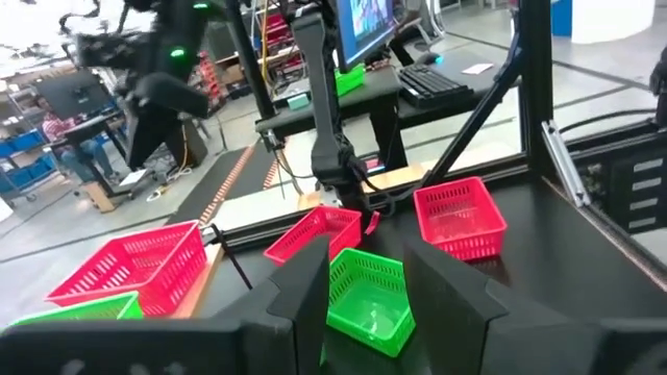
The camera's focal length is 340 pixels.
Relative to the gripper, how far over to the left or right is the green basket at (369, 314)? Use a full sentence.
Lining my fingers up with the green basket at (369, 314) takes a sideways move of 3.7 centimeters right.
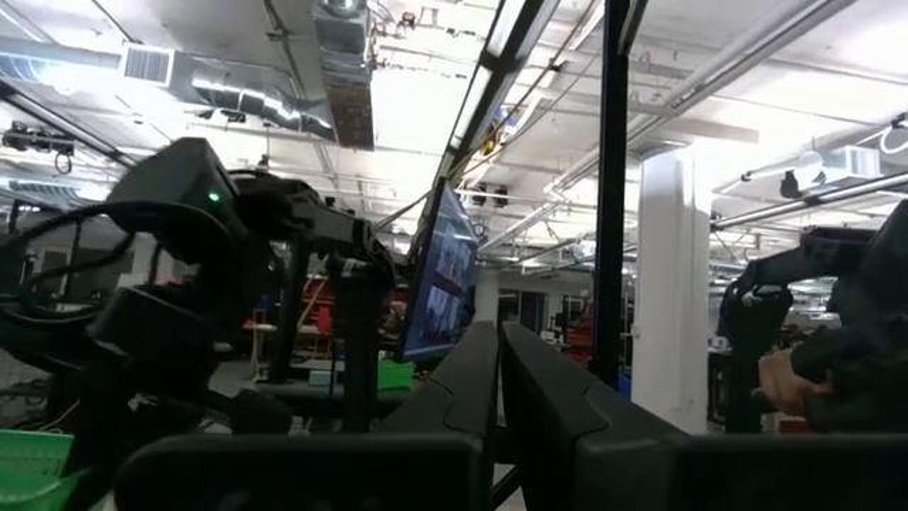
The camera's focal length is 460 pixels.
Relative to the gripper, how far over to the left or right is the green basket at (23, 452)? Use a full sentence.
Lining my fingers up with the green basket at (23, 452) takes a sideways move of 30.8 centimeters left.
